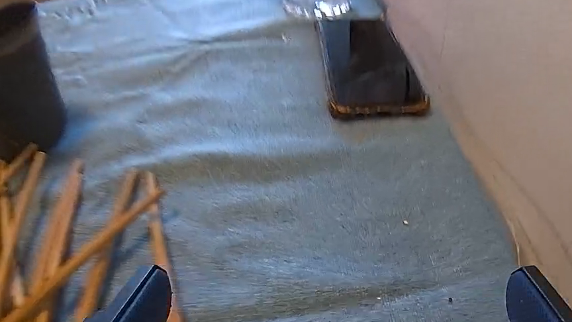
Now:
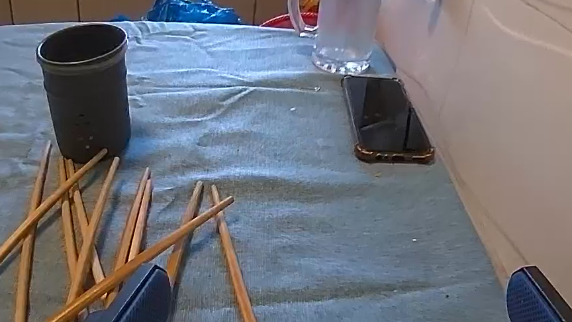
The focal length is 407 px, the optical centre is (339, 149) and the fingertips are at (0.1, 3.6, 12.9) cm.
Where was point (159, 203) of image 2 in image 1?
[89, 202]
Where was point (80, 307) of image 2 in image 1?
out of view
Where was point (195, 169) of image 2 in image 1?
[133, 153]
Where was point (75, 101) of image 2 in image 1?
out of view
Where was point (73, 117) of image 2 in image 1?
out of view
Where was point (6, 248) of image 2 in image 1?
out of view
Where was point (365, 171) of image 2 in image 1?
[341, 133]
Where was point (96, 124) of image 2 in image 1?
[19, 116]
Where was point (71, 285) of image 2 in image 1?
out of view
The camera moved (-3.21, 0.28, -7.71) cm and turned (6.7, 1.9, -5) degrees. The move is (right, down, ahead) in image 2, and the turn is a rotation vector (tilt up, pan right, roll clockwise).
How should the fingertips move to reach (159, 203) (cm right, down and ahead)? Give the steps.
Same point in image 1: (89, 202)
Lens distortion: too large to triangulate
Depth ≈ 28.9 cm
Right of the camera ≈ -13.8 cm
Down from the camera ≈ 4.2 cm
Offset = (right, down, depth) - fingertips = (-13.8, 4.2, 28.9) - (0.1, 3.6, 12.9) = (-13.9, 0.6, 16.0) cm
Between the fingers? no
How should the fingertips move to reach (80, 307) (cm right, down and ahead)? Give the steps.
Same point in image 1: out of view, so can't triangulate
Depth ≈ 19.2 cm
Right of the camera ≈ -15.3 cm
Down from the camera ≈ 9.4 cm
Offset = (right, down, depth) - fingertips = (-15.3, 9.4, 19.2) - (0.1, 3.6, 12.9) = (-15.4, 5.8, 6.3) cm
Between the fingers? no
